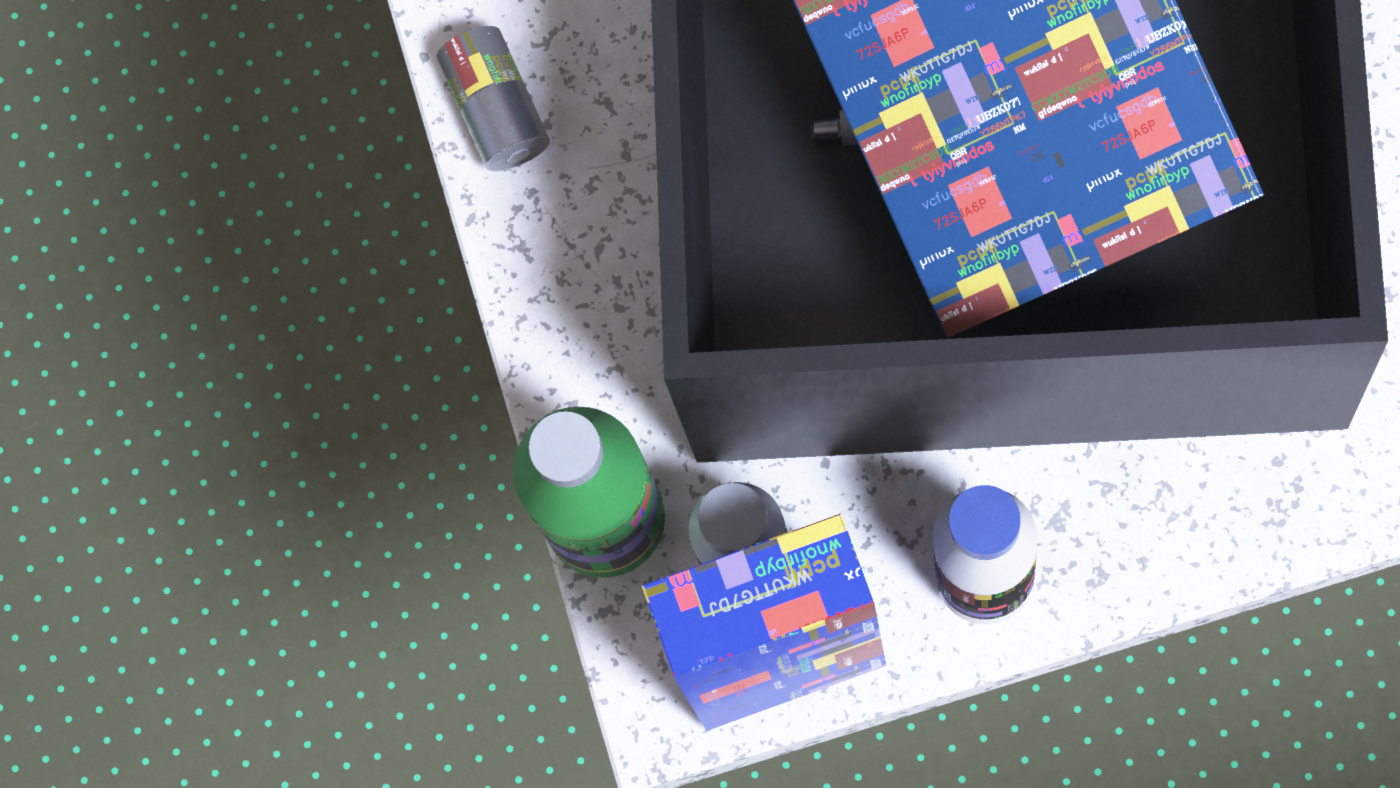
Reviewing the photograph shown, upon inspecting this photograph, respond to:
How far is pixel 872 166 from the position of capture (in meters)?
1.550

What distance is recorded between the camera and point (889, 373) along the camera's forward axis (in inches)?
58.14

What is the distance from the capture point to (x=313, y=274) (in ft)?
7.977

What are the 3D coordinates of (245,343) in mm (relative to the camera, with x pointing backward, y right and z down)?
(-2424, -313, -35)

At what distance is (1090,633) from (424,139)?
37.90 inches

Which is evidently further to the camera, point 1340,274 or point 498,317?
point 498,317

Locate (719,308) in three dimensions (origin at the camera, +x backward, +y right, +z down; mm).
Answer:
(-1650, 9, -40)

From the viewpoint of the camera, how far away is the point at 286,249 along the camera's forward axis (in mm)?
2437

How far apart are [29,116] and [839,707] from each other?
1074 millimetres

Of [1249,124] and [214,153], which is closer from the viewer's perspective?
[1249,124]

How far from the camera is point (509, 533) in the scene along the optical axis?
2379 millimetres

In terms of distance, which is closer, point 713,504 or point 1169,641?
point 713,504

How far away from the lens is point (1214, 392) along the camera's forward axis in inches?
60.35

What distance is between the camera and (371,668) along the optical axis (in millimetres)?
2366

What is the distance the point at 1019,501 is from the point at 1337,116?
0.699 feet

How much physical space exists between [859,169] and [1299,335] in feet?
0.919

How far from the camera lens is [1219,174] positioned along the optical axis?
59.28 inches
